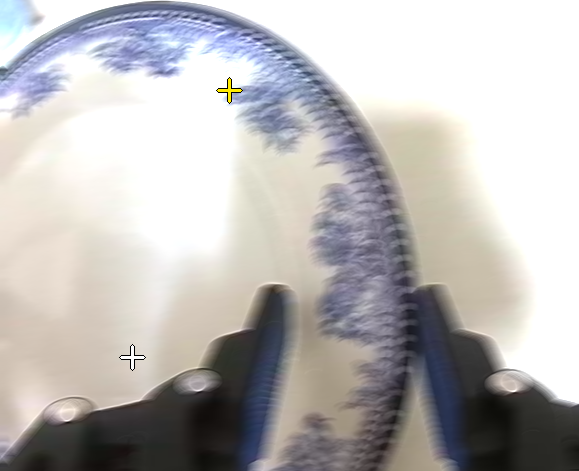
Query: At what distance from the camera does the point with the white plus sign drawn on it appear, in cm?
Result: 14.7 centimetres
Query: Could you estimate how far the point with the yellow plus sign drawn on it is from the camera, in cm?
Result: 14.8 centimetres
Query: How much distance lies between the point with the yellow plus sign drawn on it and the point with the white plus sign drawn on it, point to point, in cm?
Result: 10.0 centimetres
